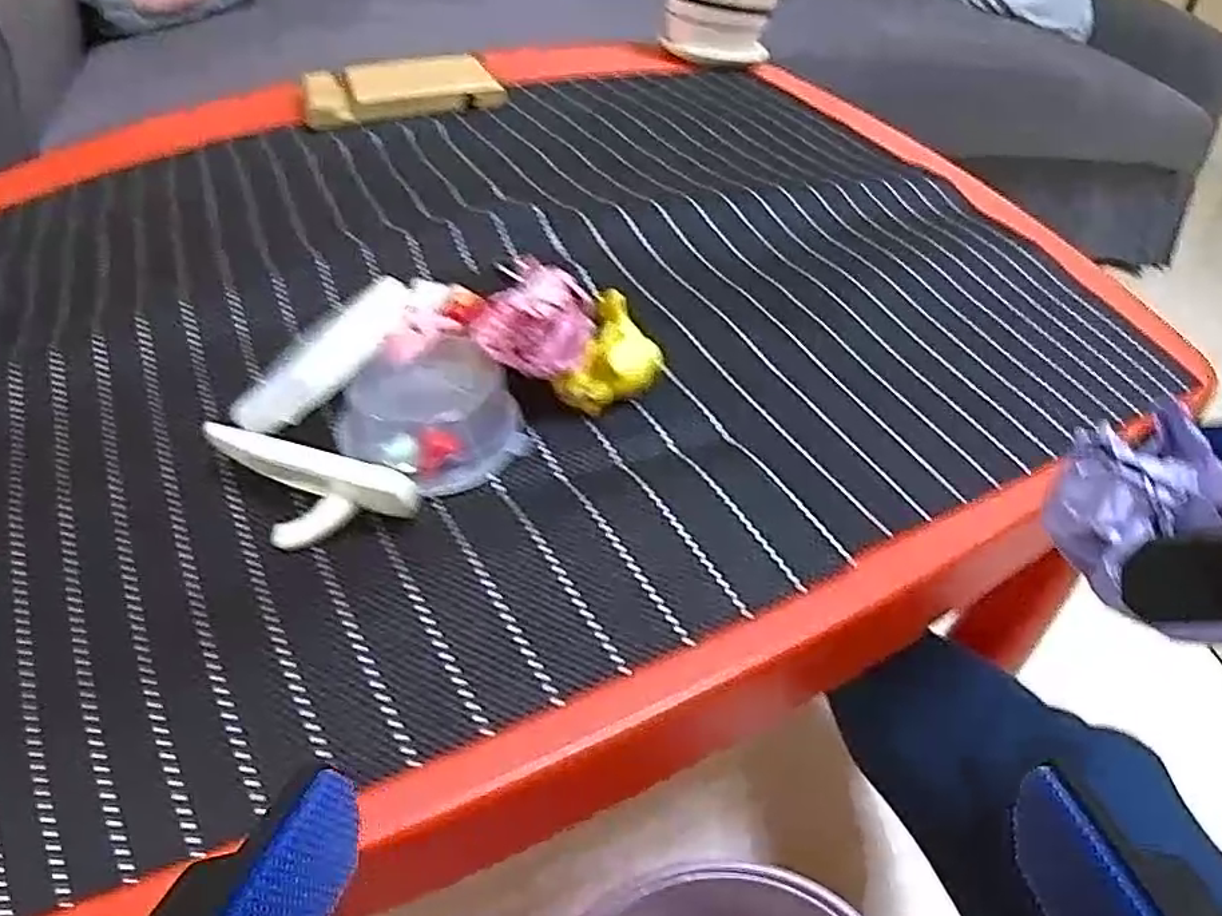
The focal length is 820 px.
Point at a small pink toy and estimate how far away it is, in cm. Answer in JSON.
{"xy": [532, 328], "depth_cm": 24.4}
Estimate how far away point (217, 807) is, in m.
0.170
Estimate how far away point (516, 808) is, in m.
0.199
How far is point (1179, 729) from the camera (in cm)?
79.5
